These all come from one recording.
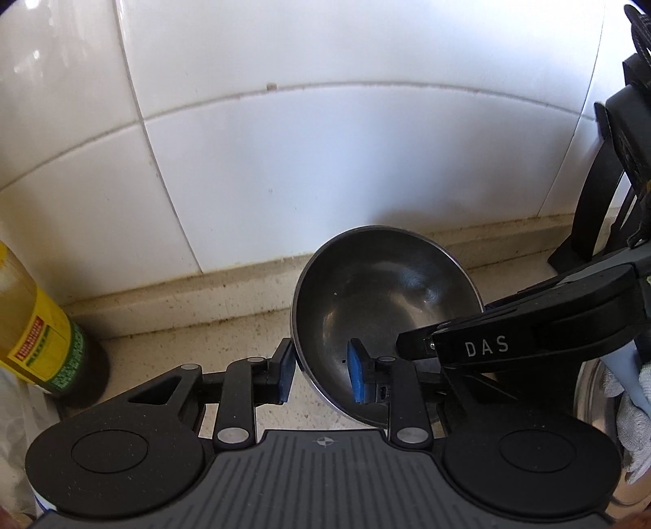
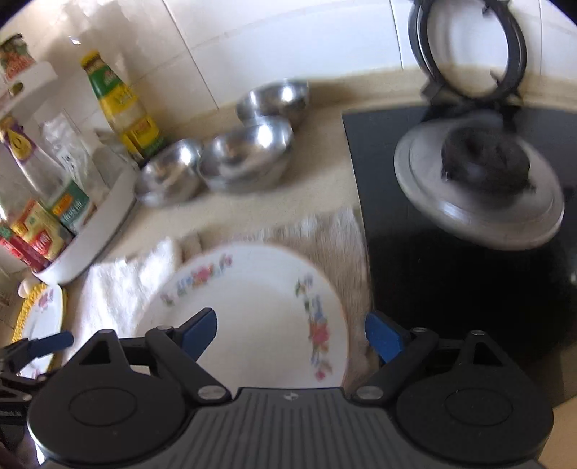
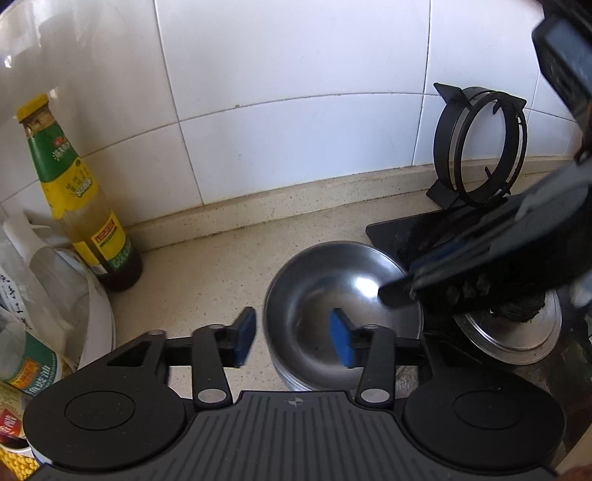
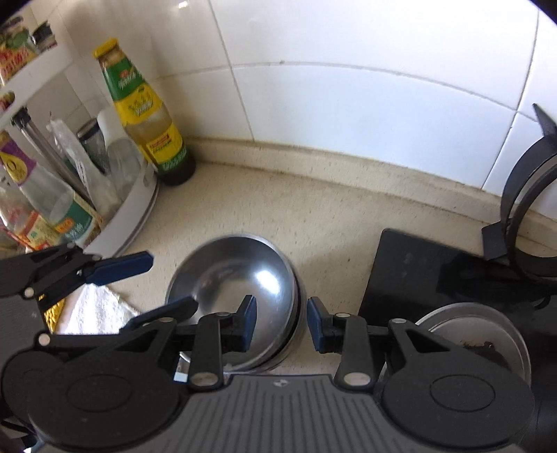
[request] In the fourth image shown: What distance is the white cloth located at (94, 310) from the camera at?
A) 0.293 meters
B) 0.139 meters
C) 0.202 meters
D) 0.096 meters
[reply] A
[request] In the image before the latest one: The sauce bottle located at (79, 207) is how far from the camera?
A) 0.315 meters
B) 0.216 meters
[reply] B
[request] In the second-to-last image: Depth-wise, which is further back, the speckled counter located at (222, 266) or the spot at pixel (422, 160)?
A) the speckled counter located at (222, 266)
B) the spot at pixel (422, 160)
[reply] B
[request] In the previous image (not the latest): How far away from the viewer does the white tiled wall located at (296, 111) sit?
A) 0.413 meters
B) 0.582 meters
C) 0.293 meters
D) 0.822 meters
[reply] C
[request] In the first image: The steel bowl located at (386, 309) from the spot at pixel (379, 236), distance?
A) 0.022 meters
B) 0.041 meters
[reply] B
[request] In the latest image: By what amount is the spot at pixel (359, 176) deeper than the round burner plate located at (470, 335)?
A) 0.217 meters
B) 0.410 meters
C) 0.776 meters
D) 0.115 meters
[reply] D
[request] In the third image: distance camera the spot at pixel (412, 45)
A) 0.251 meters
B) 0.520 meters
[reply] A
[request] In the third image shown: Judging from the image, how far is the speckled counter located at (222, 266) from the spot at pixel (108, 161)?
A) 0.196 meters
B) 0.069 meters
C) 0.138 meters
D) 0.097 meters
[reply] A
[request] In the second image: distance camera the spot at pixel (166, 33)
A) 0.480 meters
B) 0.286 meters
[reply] B
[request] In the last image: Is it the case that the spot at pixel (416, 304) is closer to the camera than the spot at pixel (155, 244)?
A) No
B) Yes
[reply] B
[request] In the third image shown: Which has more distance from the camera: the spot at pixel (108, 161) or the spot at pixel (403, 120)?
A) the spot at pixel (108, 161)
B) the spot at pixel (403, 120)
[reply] B
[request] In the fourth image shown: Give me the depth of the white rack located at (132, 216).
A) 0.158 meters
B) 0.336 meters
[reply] B
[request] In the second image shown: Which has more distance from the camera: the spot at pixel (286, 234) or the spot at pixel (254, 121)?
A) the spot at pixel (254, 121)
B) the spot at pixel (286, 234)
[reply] A
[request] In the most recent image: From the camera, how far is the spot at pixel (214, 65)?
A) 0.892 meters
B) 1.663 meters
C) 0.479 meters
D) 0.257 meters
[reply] D
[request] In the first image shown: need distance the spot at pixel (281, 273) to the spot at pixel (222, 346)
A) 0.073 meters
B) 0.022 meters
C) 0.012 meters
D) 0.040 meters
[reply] A
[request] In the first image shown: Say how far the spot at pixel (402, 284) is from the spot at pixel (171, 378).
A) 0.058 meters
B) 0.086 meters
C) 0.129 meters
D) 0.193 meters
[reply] C
